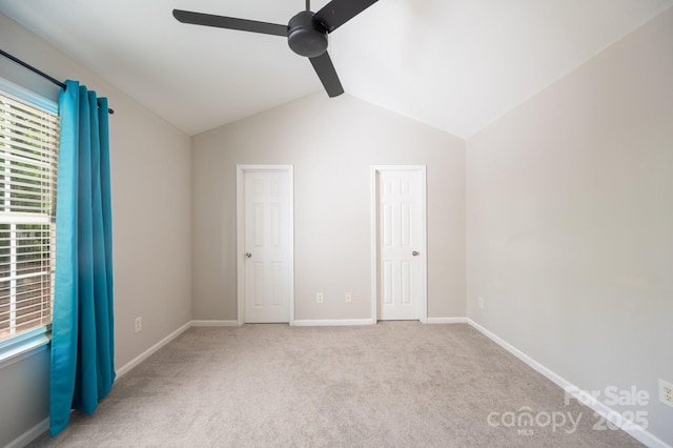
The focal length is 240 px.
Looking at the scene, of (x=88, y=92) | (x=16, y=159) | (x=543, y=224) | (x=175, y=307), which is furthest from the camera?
(x=175, y=307)

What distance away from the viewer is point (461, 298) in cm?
305

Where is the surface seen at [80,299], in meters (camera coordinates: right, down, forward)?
(-1.63, 0.48, 1.55)

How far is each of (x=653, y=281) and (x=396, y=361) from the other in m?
1.72

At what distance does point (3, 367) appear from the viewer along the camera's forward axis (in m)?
1.27

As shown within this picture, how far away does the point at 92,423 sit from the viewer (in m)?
1.50

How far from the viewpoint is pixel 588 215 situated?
164 centimetres

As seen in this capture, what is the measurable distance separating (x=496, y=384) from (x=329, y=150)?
2.75m

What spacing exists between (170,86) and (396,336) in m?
3.29

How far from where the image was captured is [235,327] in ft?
9.67

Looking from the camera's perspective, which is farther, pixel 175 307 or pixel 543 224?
pixel 175 307

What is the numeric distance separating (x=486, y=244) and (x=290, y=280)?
229 centimetres

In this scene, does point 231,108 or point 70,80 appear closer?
point 70,80

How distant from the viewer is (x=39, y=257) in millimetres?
1493

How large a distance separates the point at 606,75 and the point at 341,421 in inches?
107

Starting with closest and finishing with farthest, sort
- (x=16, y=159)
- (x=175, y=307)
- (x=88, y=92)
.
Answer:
1. (x=16, y=159)
2. (x=88, y=92)
3. (x=175, y=307)

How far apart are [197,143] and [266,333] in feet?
7.98

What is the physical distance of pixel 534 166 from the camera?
2.07m

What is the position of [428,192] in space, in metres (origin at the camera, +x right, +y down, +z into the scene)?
(1.15, -0.39, 3.05)

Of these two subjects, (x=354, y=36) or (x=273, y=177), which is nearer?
(x=354, y=36)

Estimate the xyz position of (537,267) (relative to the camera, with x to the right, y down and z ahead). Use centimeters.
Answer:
(170, 37, 205)

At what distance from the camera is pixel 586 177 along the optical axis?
165 centimetres

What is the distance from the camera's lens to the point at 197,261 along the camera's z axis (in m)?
3.00
